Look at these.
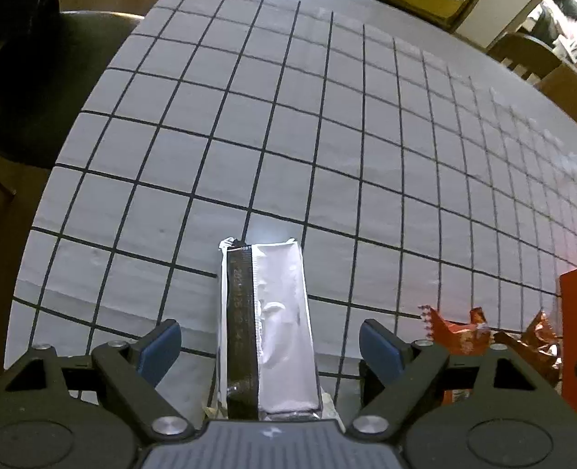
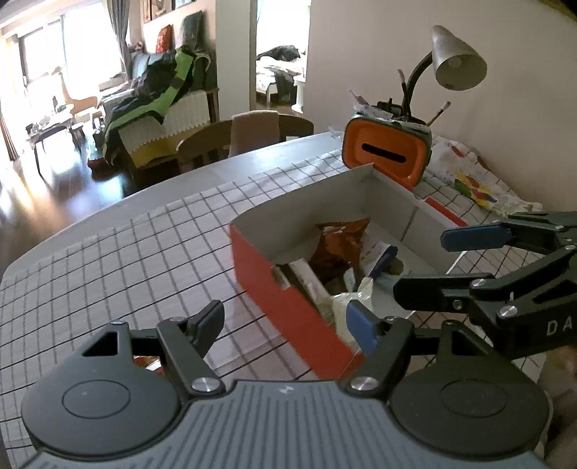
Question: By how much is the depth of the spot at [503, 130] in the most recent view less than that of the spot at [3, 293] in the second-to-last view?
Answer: 17.7 cm

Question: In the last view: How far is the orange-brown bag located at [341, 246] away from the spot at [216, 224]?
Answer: About 22.8 cm

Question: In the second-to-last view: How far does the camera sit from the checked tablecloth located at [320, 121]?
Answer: About 26.3 cm

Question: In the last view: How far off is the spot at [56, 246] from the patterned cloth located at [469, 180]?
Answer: About 101.1 cm

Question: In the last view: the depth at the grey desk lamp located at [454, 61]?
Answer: About 43.3 cm

